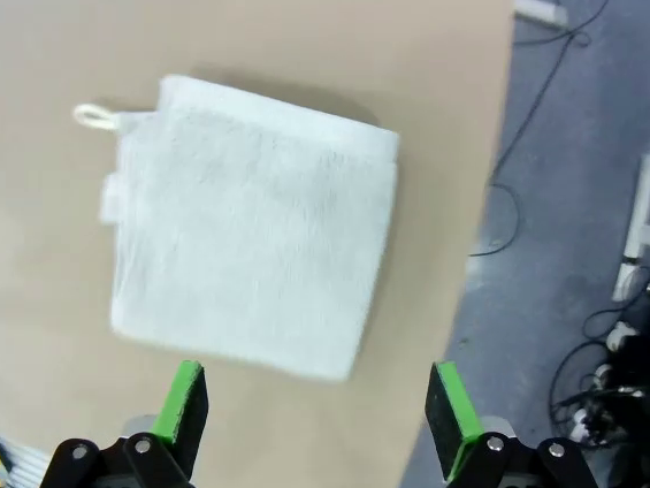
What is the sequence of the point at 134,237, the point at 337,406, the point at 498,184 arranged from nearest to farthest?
the point at 134,237 < the point at 337,406 < the point at 498,184

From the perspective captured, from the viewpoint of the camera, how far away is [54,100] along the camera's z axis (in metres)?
0.262

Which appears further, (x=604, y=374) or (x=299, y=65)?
(x=604, y=374)

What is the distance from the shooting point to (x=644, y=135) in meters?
1.039

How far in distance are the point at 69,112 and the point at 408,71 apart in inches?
9.73

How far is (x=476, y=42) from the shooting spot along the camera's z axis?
24.0cm

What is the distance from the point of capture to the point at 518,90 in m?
1.049

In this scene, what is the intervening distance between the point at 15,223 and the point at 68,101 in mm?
119

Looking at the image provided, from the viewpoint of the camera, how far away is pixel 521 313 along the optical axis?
47.97 inches

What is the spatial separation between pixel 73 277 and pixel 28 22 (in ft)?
0.726

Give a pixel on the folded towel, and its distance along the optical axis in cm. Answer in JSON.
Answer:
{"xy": [255, 254], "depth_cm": 25.3}

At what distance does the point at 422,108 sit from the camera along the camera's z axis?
254 mm

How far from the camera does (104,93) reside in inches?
10.23

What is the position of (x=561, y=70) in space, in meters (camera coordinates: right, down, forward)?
(0.698, -0.514, 1.019)

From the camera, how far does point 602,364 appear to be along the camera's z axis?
1243 mm

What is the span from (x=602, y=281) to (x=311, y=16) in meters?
1.346

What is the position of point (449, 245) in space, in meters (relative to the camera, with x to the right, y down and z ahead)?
(0.085, 0.001, 0.277)

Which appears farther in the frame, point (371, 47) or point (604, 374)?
point (604, 374)
